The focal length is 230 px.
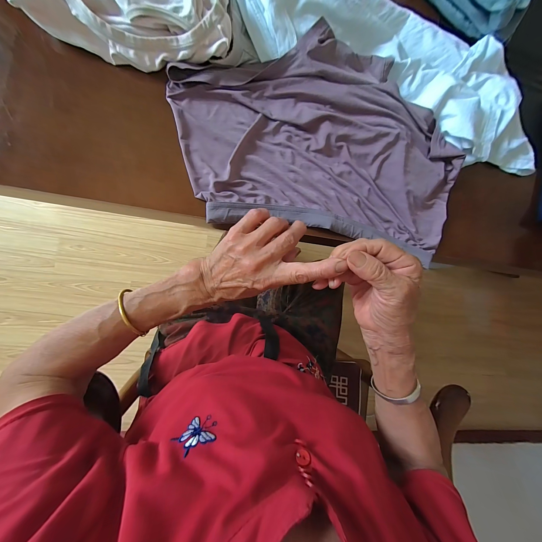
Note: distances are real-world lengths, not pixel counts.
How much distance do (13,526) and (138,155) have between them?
34.2cm

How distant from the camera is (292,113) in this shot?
1.060ft

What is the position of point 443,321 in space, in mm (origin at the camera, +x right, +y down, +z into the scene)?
(1030, 299, 1399)

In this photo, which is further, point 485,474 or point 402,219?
point 485,474

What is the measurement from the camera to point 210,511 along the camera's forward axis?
0.155 metres

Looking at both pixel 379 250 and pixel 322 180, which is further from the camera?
pixel 322 180

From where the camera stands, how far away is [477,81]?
36.9 centimetres

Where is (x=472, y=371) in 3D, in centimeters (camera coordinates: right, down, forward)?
(117.2, 58.3, 136.2)

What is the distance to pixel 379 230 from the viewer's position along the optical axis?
355mm

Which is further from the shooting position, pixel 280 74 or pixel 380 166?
pixel 380 166

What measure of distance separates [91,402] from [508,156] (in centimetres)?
71.7

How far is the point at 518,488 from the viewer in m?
1.301

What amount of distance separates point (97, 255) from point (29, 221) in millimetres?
268

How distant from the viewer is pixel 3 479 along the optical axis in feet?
0.529

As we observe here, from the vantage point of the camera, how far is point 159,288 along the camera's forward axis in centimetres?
26.7

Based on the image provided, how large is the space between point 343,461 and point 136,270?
0.967m

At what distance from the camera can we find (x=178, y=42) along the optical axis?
10.99 inches

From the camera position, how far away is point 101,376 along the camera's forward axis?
30.0 centimetres

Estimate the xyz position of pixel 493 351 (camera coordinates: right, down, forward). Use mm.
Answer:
(1266, 457, 1333)

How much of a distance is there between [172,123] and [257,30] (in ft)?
0.538

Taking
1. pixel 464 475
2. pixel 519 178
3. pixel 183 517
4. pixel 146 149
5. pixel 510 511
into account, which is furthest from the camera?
pixel 464 475

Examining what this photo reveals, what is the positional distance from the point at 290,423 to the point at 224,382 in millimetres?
80

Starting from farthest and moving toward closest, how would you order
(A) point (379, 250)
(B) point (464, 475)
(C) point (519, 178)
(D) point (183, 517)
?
(B) point (464, 475), (C) point (519, 178), (A) point (379, 250), (D) point (183, 517)
